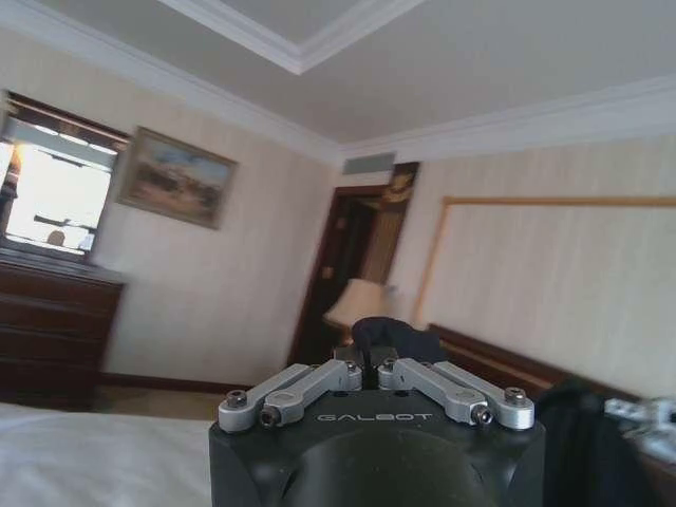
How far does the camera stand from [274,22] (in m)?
2.343

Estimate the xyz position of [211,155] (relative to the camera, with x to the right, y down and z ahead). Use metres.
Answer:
(-1.029, -0.827, 3.363)

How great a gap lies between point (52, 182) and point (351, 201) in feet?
7.306

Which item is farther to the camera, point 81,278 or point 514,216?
point 81,278

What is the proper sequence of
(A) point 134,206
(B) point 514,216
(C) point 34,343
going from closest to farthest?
1. (B) point 514,216
2. (C) point 34,343
3. (A) point 134,206

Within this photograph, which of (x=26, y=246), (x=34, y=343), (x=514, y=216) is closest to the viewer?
(x=514, y=216)

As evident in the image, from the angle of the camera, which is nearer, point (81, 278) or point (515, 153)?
point (515, 153)

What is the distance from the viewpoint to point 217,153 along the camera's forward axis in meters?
3.393

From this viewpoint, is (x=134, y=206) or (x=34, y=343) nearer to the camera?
(x=34, y=343)

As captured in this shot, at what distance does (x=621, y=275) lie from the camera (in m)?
1.723

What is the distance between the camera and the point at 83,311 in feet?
8.635

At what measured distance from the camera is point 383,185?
3.291 metres

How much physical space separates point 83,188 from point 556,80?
118.67 inches

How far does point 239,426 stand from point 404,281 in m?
2.737

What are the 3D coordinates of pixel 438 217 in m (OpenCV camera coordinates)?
(0.642, -0.265, 2.689)

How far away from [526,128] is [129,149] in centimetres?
269.1

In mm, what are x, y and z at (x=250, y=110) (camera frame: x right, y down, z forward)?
(-740, -1239, 3489)

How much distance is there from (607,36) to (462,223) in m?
1.156

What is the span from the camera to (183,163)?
10.691 feet

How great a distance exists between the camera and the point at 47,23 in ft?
8.961

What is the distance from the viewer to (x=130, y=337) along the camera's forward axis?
10.553 ft

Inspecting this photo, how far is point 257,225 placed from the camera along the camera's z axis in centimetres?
364.4

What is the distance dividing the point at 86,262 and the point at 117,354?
0.746 m
